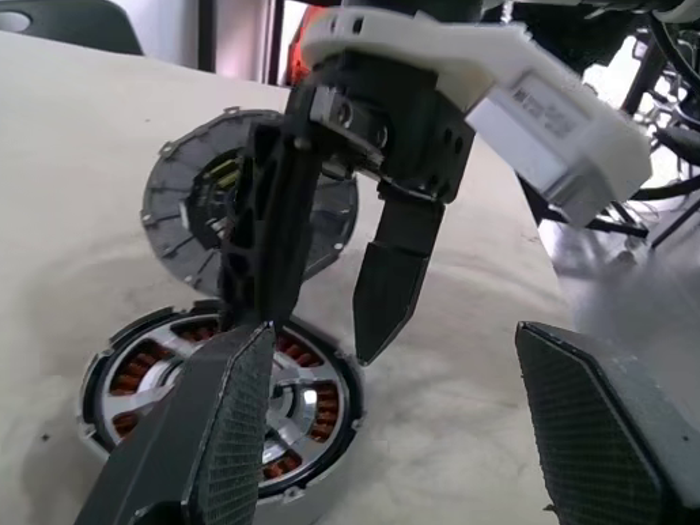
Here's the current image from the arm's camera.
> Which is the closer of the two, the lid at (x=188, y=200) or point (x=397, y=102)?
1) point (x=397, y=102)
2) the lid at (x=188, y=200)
1) point (x=397, y=102)
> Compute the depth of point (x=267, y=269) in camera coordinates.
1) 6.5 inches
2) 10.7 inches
1) 6.5 inches
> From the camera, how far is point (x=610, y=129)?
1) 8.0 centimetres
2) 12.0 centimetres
2) 12.0 centimetres
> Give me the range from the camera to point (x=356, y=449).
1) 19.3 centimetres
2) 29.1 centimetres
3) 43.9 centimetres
1) 19.3 centimetres
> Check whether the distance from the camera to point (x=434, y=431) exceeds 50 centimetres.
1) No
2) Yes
1) No
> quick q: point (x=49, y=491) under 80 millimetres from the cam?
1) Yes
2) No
2) No
